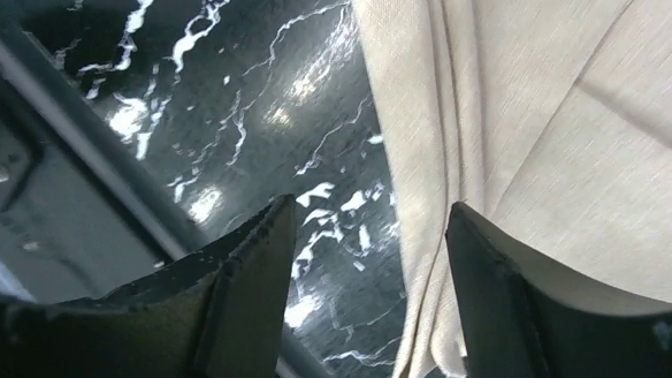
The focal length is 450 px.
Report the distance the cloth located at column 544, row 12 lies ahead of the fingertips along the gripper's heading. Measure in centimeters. approx. 8.2 cm
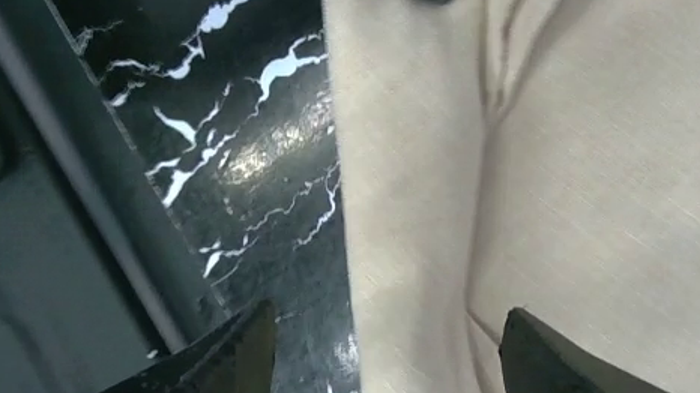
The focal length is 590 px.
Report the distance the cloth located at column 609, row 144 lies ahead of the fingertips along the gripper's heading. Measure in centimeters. approx. 7.4 cm
